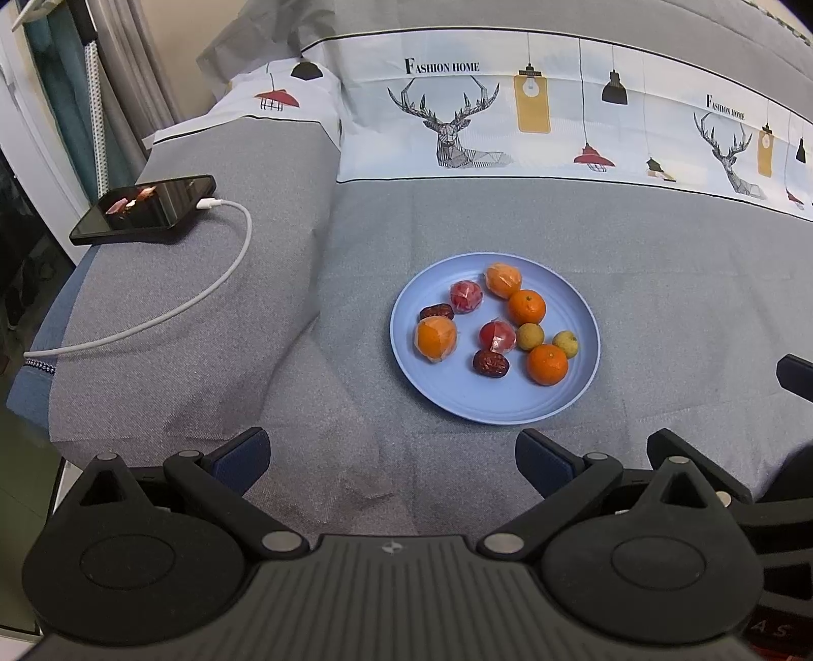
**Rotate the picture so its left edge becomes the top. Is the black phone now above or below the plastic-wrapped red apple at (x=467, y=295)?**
above

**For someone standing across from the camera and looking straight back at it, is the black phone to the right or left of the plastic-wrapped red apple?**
right

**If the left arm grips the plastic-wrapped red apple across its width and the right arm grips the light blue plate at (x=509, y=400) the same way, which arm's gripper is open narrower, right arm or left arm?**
left arm

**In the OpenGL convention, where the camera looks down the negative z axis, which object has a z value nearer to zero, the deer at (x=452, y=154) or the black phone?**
the black phone

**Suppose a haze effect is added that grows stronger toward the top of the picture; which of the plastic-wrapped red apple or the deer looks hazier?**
the deer

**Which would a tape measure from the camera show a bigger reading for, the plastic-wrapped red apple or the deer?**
the deer

